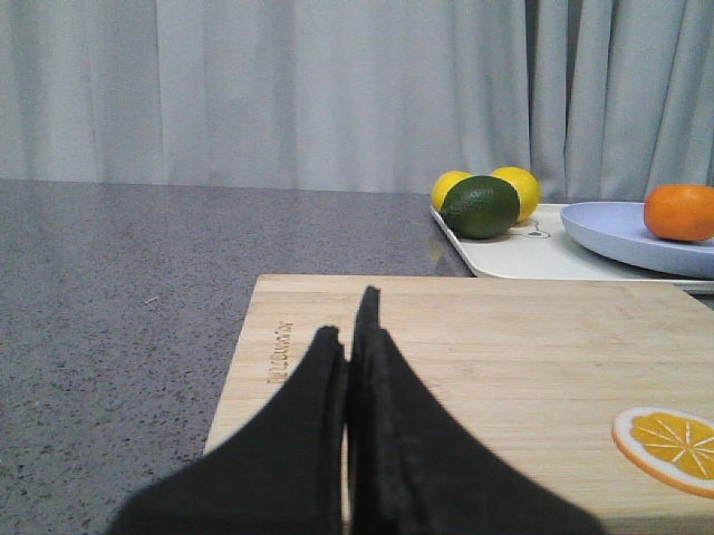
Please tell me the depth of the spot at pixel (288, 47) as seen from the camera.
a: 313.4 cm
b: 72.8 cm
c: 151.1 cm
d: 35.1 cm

b: 72.8 cm

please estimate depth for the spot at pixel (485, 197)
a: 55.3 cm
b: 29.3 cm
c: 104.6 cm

a: 55.3 cm

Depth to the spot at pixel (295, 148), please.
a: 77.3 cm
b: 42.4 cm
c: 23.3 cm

a: 77.3 cm

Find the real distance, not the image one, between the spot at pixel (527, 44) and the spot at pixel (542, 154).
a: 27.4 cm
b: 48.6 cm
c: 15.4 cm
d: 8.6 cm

c: 15.4 cm

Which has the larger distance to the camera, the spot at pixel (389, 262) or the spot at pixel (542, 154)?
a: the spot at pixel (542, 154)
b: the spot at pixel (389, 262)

a: the spot at pixel (542, 154)

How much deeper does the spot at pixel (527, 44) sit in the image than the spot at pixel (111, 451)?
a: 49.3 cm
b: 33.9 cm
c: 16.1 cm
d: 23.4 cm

a: 49.3 cm

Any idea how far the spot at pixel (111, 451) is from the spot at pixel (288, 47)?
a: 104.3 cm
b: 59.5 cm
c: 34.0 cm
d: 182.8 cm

b: 59.5 cm

